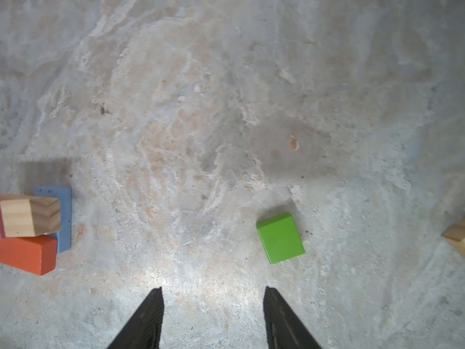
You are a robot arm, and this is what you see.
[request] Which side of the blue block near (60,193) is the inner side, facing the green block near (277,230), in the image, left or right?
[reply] right
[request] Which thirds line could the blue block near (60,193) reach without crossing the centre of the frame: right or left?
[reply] left
